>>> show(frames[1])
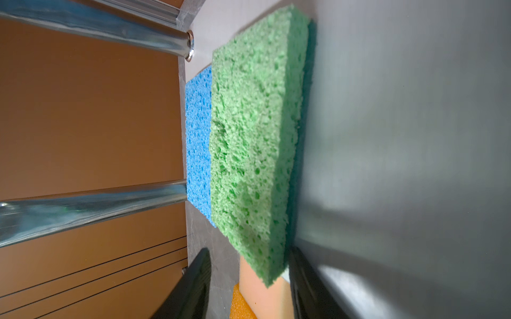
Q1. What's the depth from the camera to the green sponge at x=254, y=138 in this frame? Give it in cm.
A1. 8.9

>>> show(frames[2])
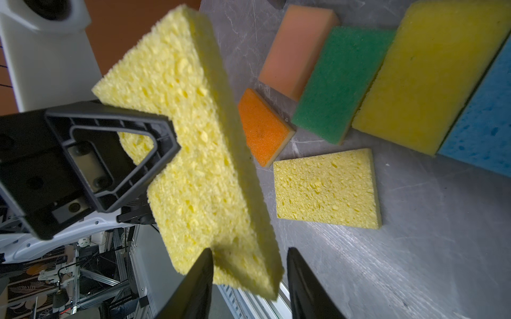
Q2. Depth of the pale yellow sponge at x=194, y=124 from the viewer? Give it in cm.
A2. 7.8

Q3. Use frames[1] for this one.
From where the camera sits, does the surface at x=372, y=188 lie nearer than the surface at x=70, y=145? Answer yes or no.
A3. Yes

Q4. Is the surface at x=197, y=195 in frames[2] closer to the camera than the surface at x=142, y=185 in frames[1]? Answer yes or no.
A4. Yes

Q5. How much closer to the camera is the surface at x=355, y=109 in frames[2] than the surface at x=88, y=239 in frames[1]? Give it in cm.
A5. 26.1

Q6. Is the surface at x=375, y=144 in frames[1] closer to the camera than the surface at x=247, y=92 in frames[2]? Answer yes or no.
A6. Yes

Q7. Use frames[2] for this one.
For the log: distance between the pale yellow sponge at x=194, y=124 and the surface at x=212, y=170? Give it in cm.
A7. 2.1

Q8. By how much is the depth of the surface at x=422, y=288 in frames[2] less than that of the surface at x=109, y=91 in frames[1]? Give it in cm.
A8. 27.0

